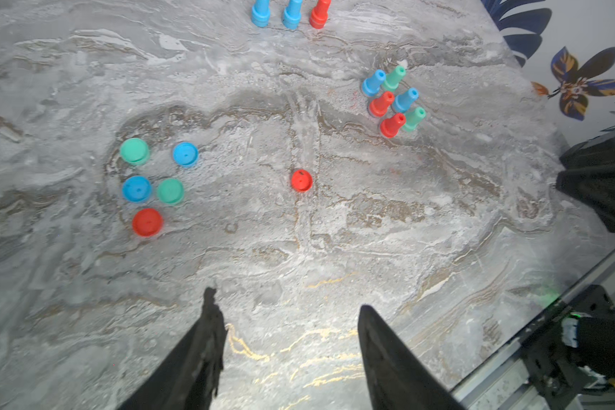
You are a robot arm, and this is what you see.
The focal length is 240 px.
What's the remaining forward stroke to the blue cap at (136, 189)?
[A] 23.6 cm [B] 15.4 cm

[B]

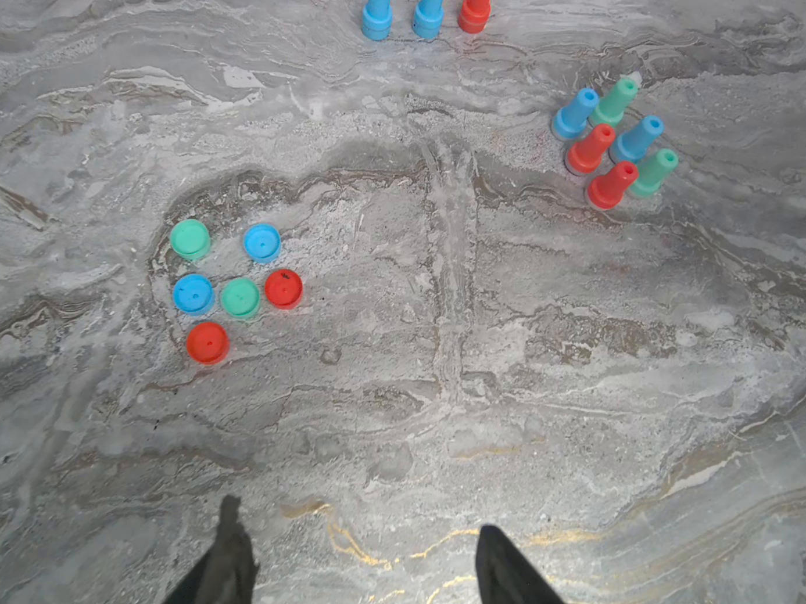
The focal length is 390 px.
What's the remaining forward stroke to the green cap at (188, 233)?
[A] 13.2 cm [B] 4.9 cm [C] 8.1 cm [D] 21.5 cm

[D]

